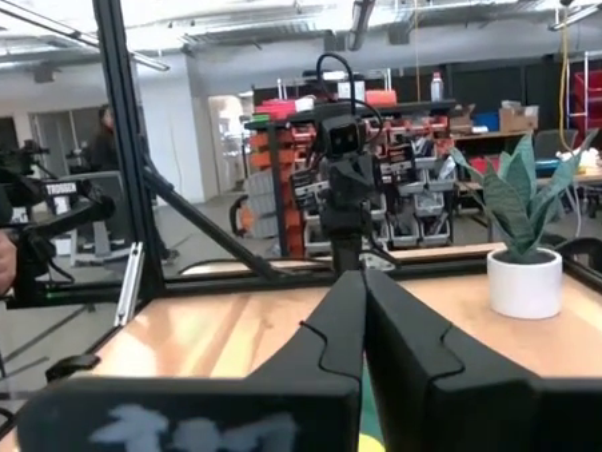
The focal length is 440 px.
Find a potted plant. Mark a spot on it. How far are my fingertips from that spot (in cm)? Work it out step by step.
Where the fingertips would meet: at (359, 286), depth ≈ 10.9 cm
Potted plant: at (519, 202), depth ≈ 55.2 cm
Ahead = object depth − fingertip depth = 55.2 − 10.9 = 44.3 cm
Right of the fingertips ≈ 24.7 cm
Down from the fingertips ≈ -3.1 cm
Distance = √(ahead² + right² + down²) = √(44.3² + 24.7² + (-3.1)²) = 50.8 cm
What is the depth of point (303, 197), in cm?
61.9
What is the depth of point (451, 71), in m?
4.172
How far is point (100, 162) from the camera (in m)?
3.621
